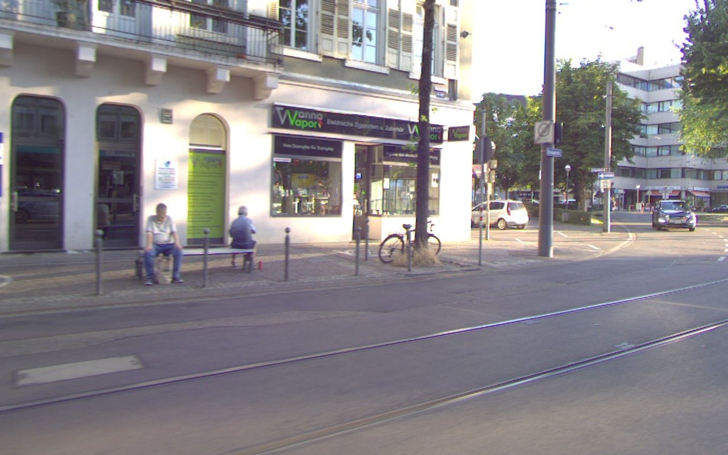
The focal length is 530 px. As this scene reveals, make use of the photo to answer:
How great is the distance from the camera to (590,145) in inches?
1384

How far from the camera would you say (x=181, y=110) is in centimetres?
1292

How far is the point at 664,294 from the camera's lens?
8121mm

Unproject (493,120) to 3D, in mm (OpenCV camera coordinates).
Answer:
(7913, -6279, 31824)

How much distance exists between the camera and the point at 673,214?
2912 centimetres

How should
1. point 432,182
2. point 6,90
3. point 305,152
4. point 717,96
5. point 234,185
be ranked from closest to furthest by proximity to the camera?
point 6,90
point 234,185
point 305,152
point 432,182
point 717,96

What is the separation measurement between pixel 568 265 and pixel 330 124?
7.39m

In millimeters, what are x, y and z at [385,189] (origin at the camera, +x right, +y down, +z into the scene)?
(725, -1211, 17353)

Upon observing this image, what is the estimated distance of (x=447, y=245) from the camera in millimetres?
15182

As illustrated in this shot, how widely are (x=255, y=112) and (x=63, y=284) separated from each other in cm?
692

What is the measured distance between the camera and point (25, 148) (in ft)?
37.8

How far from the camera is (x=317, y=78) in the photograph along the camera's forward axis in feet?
48.8

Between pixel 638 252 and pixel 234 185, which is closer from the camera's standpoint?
pixel 234 185

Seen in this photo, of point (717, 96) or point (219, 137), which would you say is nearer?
point (219, 137)

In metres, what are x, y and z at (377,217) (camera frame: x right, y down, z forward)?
(0.42, -0.30, 16.40)

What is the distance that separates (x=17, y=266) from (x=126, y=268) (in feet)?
6.04

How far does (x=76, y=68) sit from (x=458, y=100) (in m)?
11.4

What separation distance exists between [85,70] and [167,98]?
6.07 ft

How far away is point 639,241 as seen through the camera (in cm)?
1941

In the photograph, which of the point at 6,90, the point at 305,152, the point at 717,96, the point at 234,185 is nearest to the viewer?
the point at 6,90

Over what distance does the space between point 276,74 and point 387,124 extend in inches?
149

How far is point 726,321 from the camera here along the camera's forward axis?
646cm

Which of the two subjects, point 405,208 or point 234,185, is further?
point 405,208
